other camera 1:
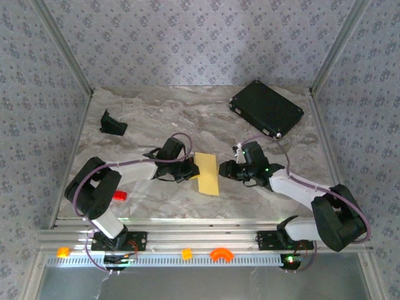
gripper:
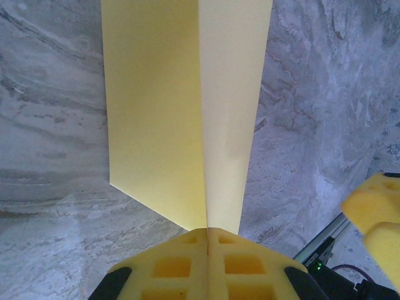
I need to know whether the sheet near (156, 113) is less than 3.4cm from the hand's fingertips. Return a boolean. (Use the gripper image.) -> false
